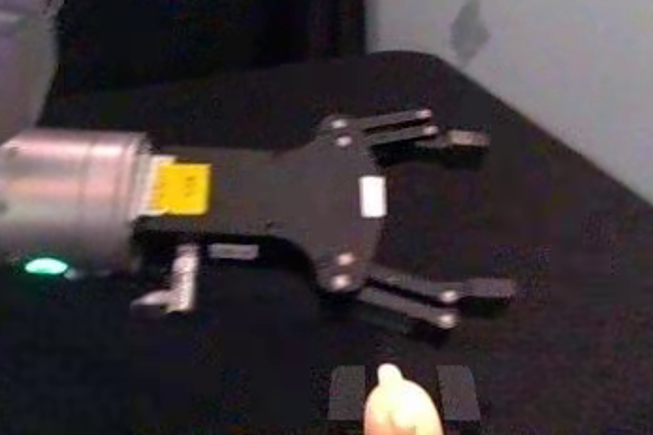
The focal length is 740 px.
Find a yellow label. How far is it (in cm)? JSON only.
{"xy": [179, 187], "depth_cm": 29.4}
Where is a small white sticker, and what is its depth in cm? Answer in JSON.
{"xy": [373, 187], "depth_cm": 30.5}
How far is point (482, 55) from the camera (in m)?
0.74
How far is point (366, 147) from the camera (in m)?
0.32
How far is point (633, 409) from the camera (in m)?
0.38
